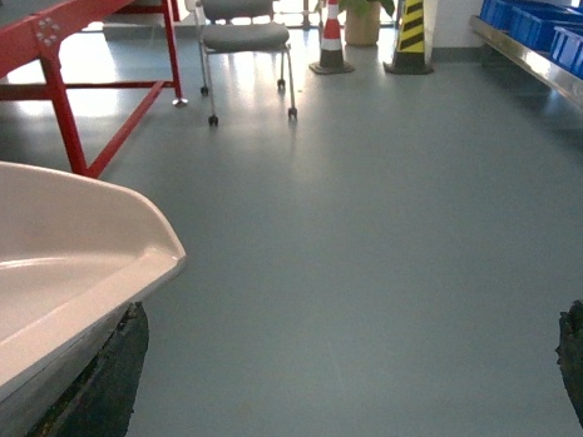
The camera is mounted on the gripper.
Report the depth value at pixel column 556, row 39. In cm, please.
252.5
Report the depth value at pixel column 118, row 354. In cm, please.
8.6
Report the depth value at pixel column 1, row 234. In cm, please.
25.2
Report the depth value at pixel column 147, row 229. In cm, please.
23.9
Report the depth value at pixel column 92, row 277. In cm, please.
23.9
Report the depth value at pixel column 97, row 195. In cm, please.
24.8
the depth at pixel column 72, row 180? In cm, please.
25.2
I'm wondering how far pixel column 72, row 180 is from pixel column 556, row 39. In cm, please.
286.0
